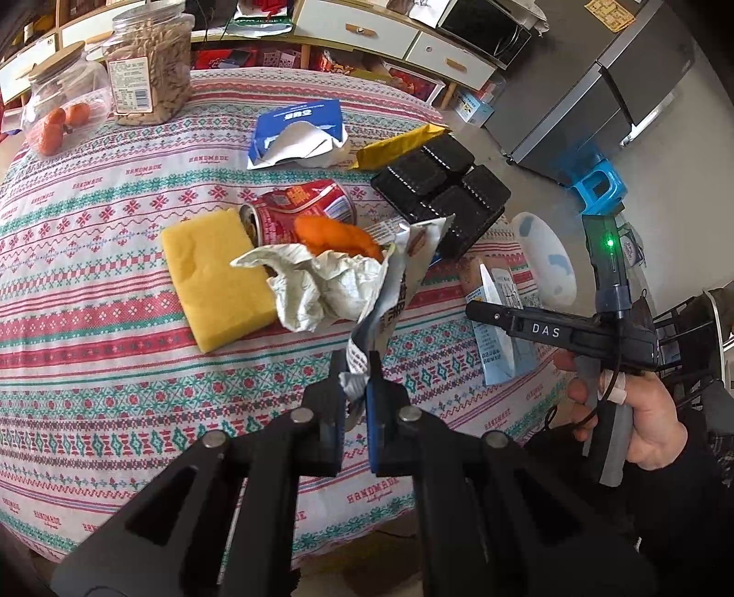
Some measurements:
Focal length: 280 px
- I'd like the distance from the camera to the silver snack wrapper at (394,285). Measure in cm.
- 12 cm
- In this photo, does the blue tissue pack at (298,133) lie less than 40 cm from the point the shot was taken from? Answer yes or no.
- Yes
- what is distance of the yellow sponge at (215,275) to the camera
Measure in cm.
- 16 cm
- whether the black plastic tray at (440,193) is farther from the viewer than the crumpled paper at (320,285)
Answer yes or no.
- Yes
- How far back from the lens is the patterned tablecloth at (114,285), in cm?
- 16 cm
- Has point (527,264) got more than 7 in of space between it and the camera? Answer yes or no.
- Yes
